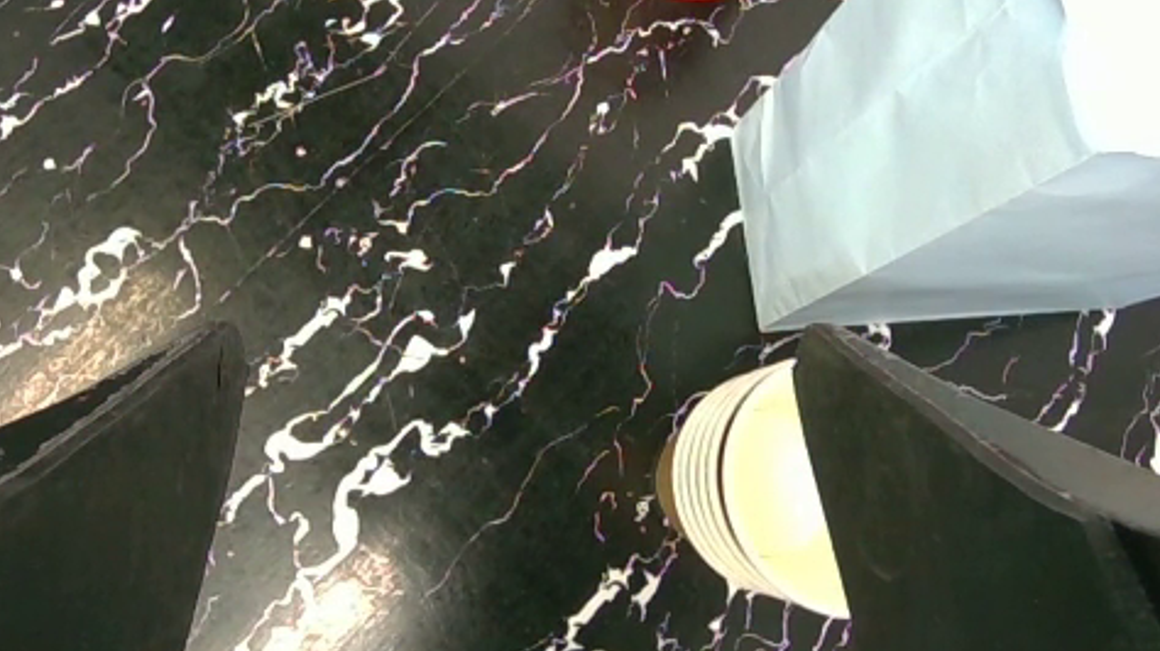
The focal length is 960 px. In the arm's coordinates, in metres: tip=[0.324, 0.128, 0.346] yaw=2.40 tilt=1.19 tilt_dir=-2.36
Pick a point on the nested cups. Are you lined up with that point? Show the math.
Nested cups: pixel (764, 490)
Spot straight below the gripper: (444, 473)
Error right in the image ~ 0.103 m
Error up in the image ~ -0.015 m
Image right, in the arm's axes = (cos(yaw), sin(yaw)) = (cos(2.40), sin(2.40)) = (-0.737, 0.675)
Image up, in the arm's axes = (-sin(yaw), cos(yaw)) = (-0.675, -0.737)
Move = error right * image right + error up * image up = 0.103 * (-0.737, 0.675) + (-0.015) * (-0.675, -0.737) = (-0.066, 0.081) m
Goal = tip + move = (0.324, 0.128) + (-0.066, 0.081) = (0.258, 0.209) m
Length of the move = sqrt((-0.066)**2 + 0.081**2) = 0.104 m
Lined up (within 0.02 m)? 0.104 >= 0.02, so no
